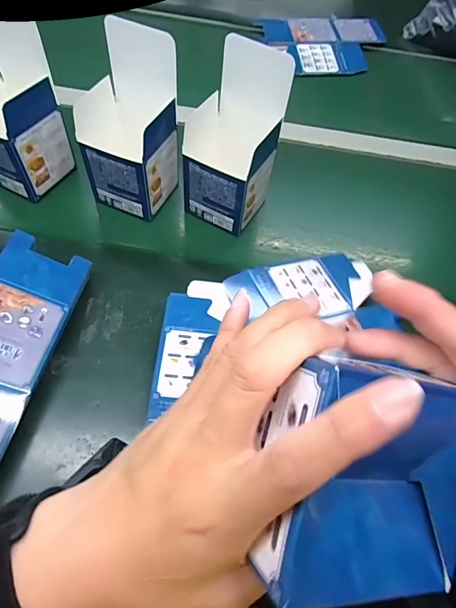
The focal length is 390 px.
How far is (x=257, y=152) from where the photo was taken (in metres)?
0.40

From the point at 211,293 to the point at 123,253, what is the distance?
0.16 m

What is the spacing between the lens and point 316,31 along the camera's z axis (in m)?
0.69

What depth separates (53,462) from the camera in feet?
1.16

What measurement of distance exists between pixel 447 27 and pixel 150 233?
2.086ft

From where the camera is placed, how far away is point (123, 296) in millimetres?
437

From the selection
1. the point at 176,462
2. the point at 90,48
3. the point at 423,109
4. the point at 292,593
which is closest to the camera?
the point at 292,593

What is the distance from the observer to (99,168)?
0.45m

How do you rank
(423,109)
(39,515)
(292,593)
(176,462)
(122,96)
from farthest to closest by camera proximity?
(423,109) > (122,96) > (39,515) > (176,462) > (292,593)

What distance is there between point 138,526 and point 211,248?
0.40 metres

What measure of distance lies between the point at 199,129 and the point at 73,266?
0.23 m

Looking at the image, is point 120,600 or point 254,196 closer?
point 120,600

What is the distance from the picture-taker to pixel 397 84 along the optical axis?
75.0 centimetres

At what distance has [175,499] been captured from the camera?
143 millimetres

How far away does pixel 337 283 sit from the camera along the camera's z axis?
1.413ft

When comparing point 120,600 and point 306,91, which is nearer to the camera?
point 120,600

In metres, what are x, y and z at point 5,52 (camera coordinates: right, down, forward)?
(-0.254, -0.287, 0.446)

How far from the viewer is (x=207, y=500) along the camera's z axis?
0.14 metres

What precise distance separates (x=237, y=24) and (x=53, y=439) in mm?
732

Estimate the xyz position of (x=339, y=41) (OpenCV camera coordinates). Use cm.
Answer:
(19.6, -45.9, 68.3)

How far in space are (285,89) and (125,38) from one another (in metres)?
0.17

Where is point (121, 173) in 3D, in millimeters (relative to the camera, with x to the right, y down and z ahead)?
(-119, -146, 439)

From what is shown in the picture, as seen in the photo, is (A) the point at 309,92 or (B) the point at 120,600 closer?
(B) the point at 120,600
